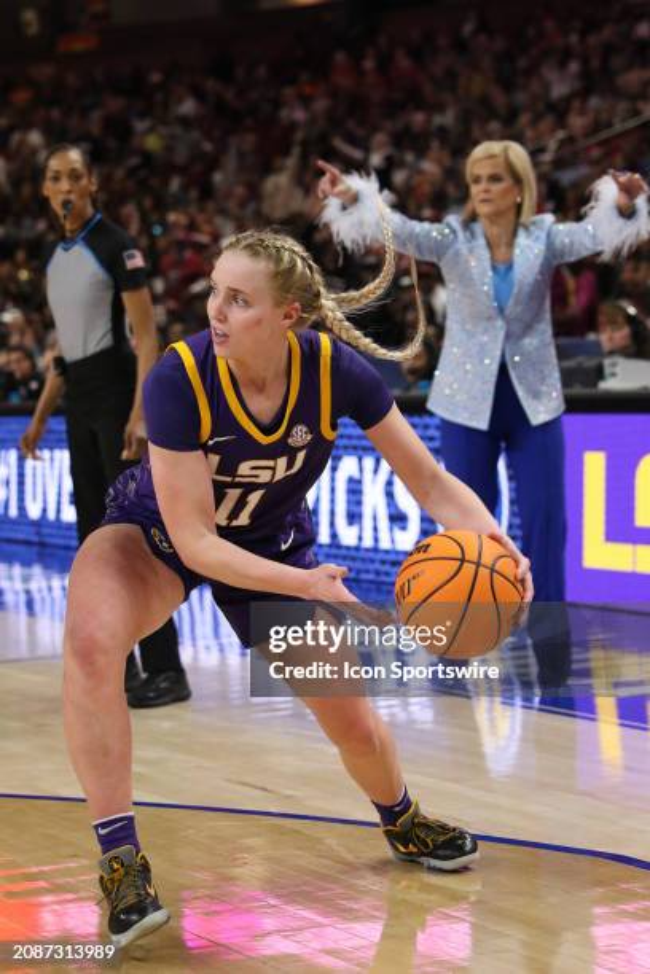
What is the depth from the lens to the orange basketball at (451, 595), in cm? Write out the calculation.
Edges: (394, 595), (523, 595)
Physical size parallel to the image plane ≈ 28.2 cm
Size in pixels = 523 − 394 = 129 px
Focal length ≈ 2970 px
Depth = focal length × physical size ÷ size in pixels = 2970 × 28.2 ÷ 129 = 649.3 cm
